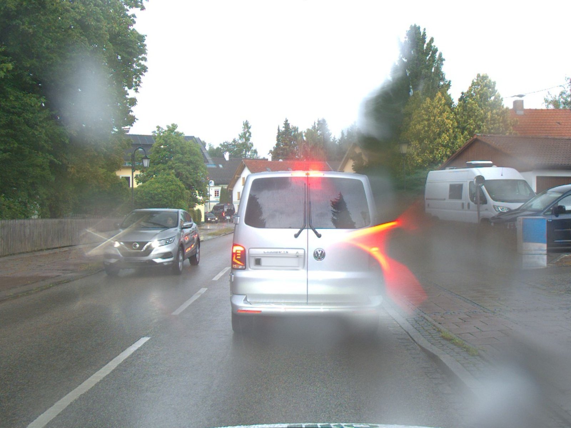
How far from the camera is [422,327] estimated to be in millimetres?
7454

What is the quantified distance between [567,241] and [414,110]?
16038 mm

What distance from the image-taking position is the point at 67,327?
7.64 metres

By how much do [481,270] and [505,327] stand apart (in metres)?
7.30

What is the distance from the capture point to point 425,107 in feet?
92.9

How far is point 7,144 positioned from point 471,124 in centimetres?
2067

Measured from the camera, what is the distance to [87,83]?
765 inches

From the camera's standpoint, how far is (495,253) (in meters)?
14.2

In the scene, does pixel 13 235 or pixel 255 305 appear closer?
pixel 255 305

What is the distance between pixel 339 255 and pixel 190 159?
48160 millimetres

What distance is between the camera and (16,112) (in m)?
15.0

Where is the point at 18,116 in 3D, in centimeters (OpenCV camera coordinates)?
(-738, -259, 1616)

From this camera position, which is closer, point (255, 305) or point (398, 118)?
point (255, 305)

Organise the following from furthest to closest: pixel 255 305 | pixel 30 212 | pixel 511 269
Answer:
pixel 30 212
pixel 511 269
pixel 255 305

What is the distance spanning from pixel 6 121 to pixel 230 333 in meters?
11.2

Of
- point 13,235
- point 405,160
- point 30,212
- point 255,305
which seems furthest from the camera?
point 405,160

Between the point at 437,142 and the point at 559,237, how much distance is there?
42.7 ft

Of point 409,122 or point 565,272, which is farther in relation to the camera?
point 409,122

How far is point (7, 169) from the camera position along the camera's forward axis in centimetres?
1627

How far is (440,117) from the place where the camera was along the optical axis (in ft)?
92.0

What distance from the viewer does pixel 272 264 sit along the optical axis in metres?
6.55

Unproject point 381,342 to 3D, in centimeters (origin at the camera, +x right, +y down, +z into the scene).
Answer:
(107, 137, 640)

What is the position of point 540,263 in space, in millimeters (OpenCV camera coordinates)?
(6126, 1136, 13665)
